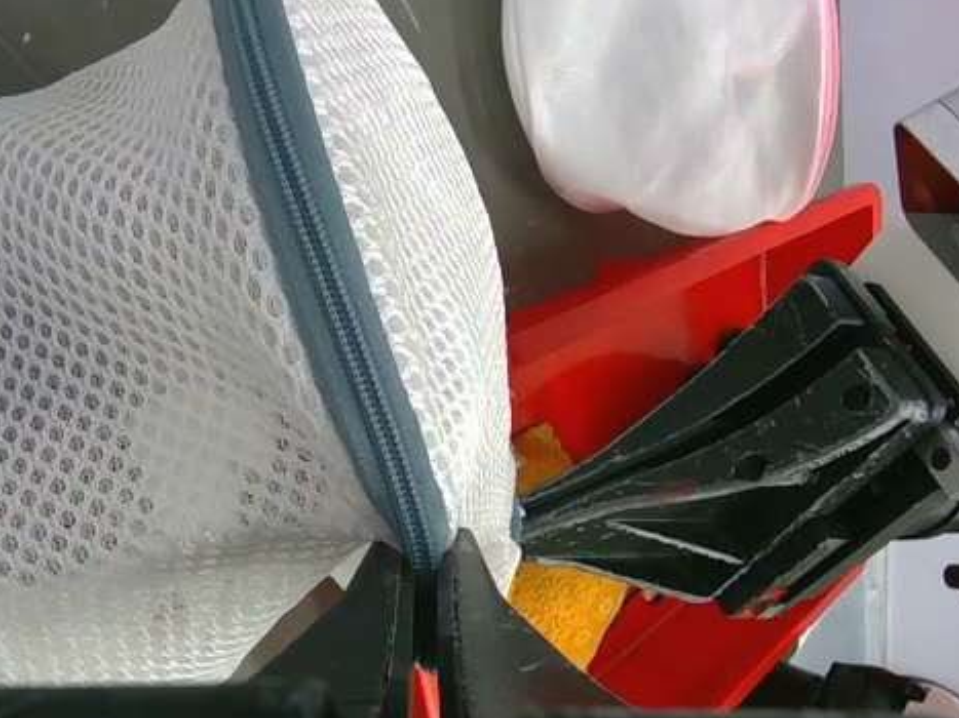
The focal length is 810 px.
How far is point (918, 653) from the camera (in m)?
0.883
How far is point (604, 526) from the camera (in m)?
0.248
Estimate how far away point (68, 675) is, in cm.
15.8
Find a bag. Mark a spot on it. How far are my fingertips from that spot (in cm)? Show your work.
Where the fingertips would meet: at (428, 547), depth ≈ 14.9 cm
Bag: at (674, 72), depth ≈ 36.4 cm
Ahead = object depth - fingertip depth = 36.4 - 14.9 = 21.5 cm
Right of the fingertips ≈ 11.4 cm
Down from the fingertips ≈ -18.9 cm
Distance = √(ahead² + right² + down²) = √(21.5² + 11.4² + (-18.9)²) = 30.8 cm
